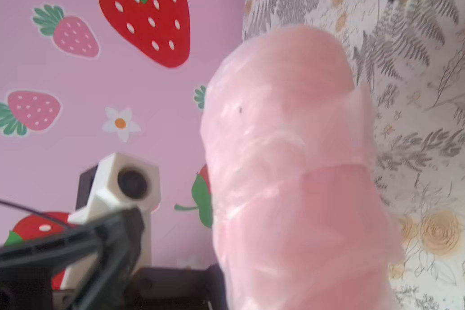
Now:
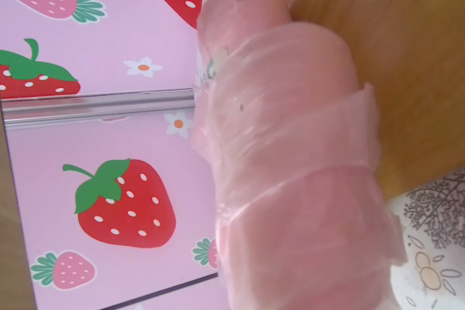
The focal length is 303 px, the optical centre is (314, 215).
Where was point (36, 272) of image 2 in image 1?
[37, 16]
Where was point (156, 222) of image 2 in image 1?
[171, 44]
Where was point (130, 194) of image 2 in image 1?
[156, 4]
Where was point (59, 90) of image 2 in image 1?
out of view
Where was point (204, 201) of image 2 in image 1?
[220, 53]
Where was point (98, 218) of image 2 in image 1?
[118, 6]
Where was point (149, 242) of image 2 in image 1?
[159, 58]
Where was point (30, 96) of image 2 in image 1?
out of view
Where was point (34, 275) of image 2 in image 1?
[35, 17]
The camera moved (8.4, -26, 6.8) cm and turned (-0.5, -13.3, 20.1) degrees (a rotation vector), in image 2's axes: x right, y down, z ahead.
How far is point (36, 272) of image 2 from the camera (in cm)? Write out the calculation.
In image 1: (37, 16)
Lens distortion: small, but non-square pixels can throw off triangulation
Estimated depth ≈ 55.0 cm
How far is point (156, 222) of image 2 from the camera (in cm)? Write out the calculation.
In image 1: (171, 44)
Lens distortion: small, but non-square pixels can throw off triangulation
Estimated depth ≈ 63.8 cm
